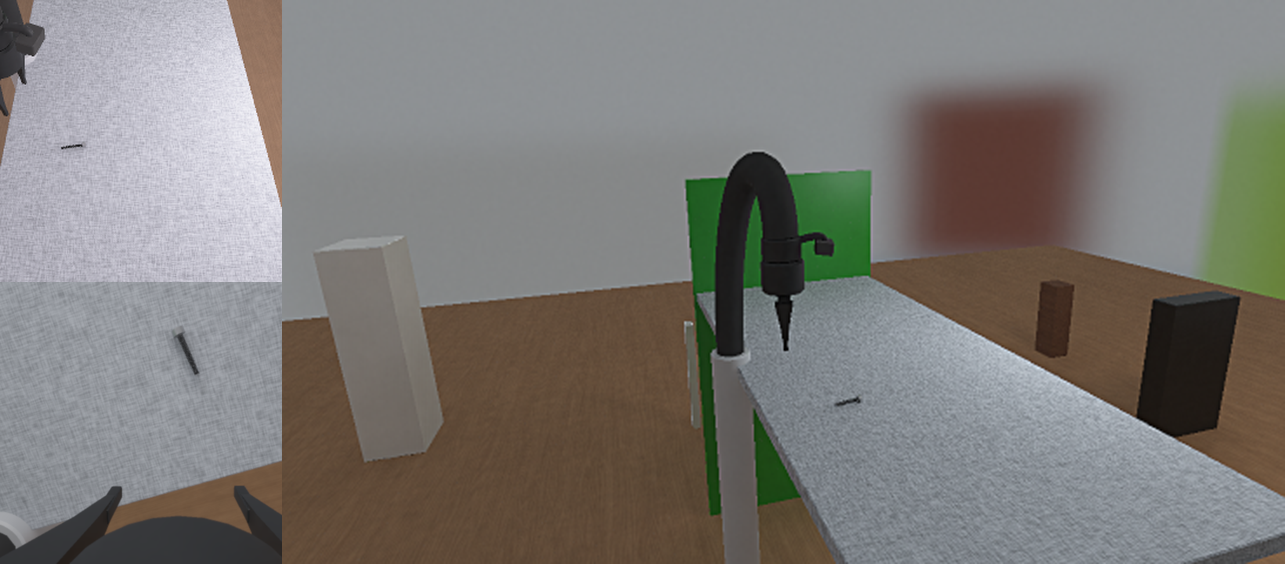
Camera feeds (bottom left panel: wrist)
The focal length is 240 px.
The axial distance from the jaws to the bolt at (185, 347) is 0.120 metres.
